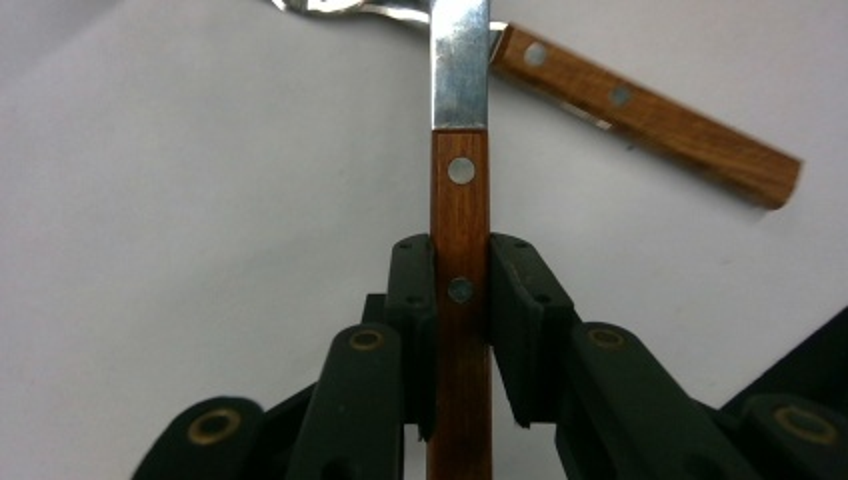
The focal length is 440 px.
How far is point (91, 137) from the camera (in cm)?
13.0
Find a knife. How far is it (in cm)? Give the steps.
Position in the image: (461, 261)
Edge pixels: (433, 240), (487, 240)
Size in pixels = 487 − 433 = 54 px
True size ≈ 1.1 cm
Depth = focal length × true size ÷ size in pixels = 440 × 1.1 ÷ 54 = 9.0 cm
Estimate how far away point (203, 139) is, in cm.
13.1
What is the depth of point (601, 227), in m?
0.135
